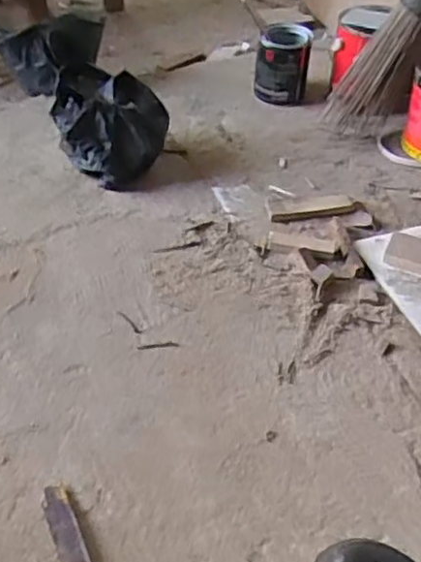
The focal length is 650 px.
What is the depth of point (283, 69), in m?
1.26
